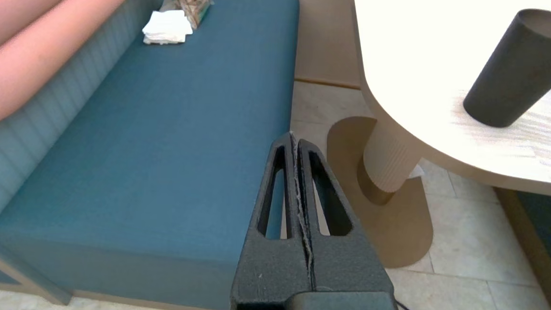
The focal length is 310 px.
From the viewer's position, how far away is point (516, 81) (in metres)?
0.341

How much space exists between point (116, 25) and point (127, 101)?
0.824ft

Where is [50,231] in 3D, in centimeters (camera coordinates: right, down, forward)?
(-40.9, 14.0, 54.7)

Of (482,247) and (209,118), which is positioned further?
(482,247)

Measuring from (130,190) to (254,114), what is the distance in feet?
1.118

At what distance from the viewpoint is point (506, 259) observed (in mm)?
1115

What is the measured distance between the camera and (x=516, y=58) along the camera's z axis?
330 millimetres

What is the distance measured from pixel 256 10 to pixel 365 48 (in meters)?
0.817

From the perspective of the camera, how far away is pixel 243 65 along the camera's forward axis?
92.1cm

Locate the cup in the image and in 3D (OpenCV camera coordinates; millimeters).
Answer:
(517, 69), at (253, -90, 333)

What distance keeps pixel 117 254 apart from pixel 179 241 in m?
0.117

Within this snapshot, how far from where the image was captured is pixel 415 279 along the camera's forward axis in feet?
3.393

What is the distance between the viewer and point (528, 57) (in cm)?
32.2

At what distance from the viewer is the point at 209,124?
746 millimetres

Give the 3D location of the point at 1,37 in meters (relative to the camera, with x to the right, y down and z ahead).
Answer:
(-0.441, -0.190, 0.484)

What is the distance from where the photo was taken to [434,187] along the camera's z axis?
1.294 metres

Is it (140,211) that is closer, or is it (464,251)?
(140,211)

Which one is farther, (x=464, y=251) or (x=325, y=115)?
(x=325, y=115)
